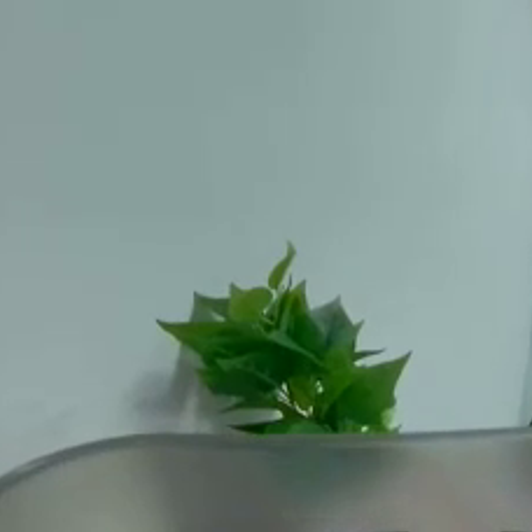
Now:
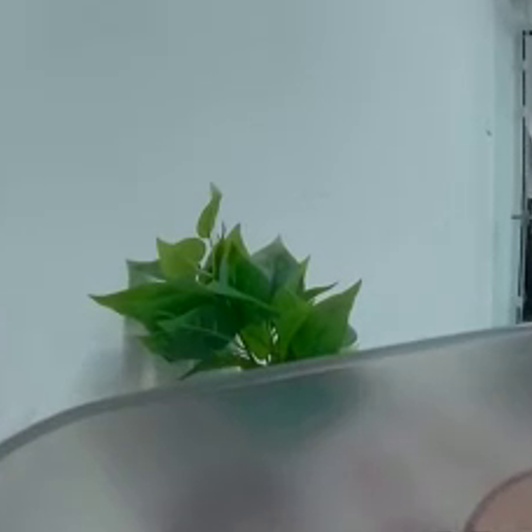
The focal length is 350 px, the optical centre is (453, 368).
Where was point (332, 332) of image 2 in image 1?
[376, 397]
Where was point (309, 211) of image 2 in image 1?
[367, 275]
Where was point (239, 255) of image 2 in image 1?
[300, 309]
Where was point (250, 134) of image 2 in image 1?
[325, 197]
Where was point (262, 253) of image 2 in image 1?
[321, 310]
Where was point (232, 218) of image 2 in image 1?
[298, 273]
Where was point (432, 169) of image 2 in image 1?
[484, 248]
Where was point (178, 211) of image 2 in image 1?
[249, 256]
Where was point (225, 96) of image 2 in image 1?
[307, 159]
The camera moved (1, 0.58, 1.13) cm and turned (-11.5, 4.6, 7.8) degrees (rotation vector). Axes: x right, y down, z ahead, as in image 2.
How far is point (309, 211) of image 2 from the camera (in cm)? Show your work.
Same point in image 1: (367, 275)
Lens distortion: too large to triangulate
Estimated depth ≈ 46.0 cm
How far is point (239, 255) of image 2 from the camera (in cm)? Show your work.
Same point in image 1: (300, 309)
Lens distortion: too large to triangulate
Estimated depth ≈ 27.8 cm
